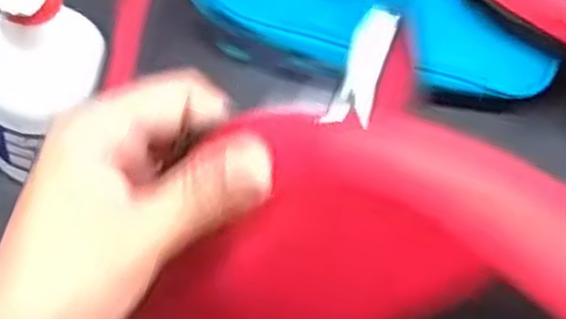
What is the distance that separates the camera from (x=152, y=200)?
276mm

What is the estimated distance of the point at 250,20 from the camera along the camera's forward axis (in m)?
0.578

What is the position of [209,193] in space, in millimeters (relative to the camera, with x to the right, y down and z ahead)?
(-22, 10, 267)

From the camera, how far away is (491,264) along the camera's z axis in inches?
9.71

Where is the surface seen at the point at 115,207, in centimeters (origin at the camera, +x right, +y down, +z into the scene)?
(-5.3, 1.5, 27.6)

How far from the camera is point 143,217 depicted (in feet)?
0.903

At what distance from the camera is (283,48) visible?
580 mm

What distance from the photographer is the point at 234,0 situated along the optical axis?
577mm

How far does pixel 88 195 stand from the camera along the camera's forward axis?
27.6cm

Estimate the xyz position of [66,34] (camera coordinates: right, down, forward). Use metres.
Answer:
(-0.120, -0.069, 0.477)

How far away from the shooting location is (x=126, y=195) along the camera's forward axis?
0.278 metres

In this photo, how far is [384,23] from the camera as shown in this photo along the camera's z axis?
55.8 centimetres
